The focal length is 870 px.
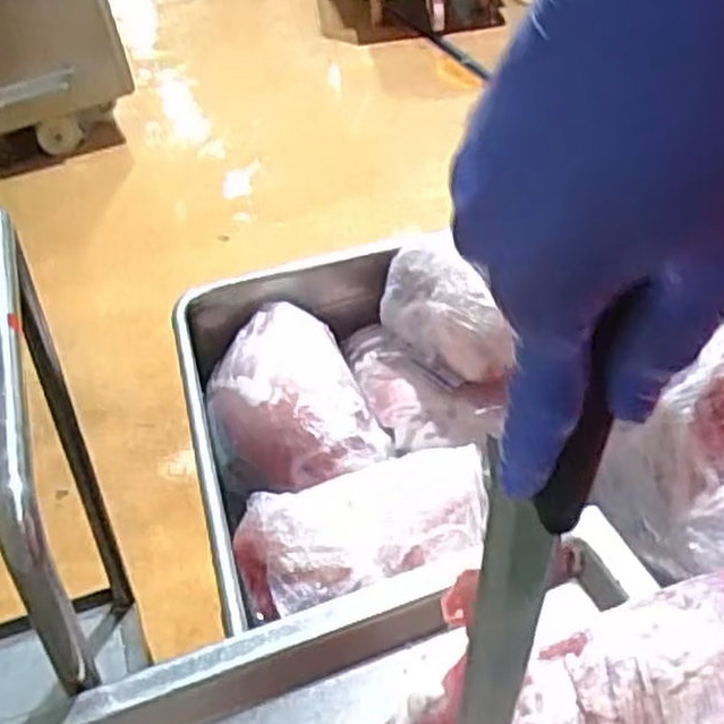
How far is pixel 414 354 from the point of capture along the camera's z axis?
116.3cm

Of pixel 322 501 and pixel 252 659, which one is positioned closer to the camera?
pixel 252 659

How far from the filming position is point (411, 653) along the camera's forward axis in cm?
60.2

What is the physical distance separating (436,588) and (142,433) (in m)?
1.383

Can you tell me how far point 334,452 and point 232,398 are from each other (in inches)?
6.46

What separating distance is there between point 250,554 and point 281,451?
15.2 centimetres

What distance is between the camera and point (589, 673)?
0.369 meters

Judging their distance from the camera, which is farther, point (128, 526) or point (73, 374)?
point (73, 374)

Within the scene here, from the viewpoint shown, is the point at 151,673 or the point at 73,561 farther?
the point at 73,561

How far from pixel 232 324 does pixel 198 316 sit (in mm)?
52

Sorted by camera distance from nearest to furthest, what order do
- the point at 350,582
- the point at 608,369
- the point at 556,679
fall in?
the point at 608,369
the point at 556,679
the point at 350,582

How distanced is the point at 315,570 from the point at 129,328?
1.402 meters

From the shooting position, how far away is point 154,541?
167.3 centimetres

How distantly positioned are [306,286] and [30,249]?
1.483 m

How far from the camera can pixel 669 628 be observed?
14.65 inches

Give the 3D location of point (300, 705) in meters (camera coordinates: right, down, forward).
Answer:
(-0.040, 0.226, 0.579)

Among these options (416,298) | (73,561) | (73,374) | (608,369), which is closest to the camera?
(608,369)

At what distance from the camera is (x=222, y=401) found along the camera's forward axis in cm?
109.0

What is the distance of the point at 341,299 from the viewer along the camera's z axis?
1.285m

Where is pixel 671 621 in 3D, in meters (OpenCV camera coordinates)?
(0.133, 0.112, 0.376)

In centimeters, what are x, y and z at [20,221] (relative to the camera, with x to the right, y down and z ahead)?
(-99.0, -40.8, 254.4)

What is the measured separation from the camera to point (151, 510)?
5.689 ft

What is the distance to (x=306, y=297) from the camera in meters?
1.270
